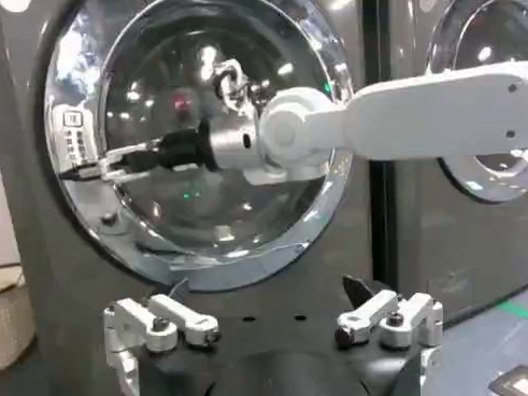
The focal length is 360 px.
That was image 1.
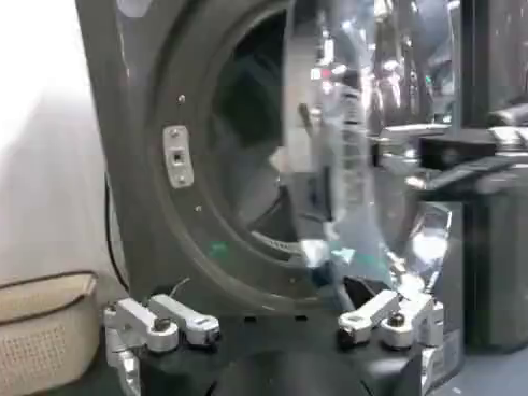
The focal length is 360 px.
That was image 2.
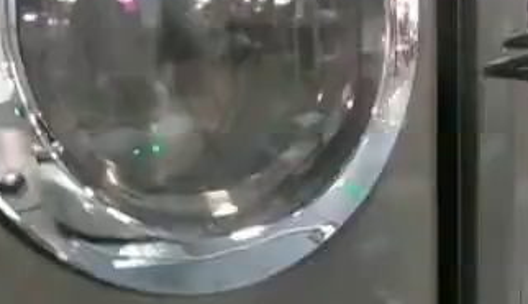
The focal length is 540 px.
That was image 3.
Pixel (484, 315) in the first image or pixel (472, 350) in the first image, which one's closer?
Pixel (472, 350) in the first image.
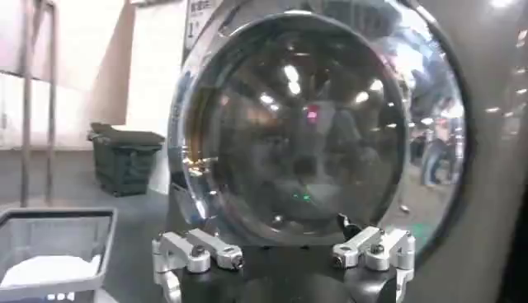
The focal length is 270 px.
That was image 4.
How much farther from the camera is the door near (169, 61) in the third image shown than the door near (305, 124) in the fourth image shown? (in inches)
4.1 inches.
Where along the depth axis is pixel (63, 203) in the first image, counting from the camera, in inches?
20.0 inches.
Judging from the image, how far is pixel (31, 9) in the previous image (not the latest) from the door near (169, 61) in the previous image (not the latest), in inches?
5.7 inches.
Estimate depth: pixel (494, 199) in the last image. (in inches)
13.5 inches.
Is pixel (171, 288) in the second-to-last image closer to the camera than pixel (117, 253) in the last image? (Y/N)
Y.
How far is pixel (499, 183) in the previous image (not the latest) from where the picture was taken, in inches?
31.3 inches.
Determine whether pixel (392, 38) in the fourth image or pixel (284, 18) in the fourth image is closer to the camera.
Pixel (392, 38) in the fourth image.
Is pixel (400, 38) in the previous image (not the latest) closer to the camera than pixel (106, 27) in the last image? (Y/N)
Y.
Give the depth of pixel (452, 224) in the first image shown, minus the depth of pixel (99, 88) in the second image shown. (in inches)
17.0 inches.
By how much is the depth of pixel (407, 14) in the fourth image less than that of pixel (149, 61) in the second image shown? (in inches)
3.5 inches.
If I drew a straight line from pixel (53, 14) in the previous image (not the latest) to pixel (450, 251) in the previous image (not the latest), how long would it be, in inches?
25.4 inches.
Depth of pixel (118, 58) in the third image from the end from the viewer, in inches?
16.9 inches.
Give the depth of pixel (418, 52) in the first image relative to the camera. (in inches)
30.0 inches.
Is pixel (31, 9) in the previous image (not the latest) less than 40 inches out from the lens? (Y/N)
Y.
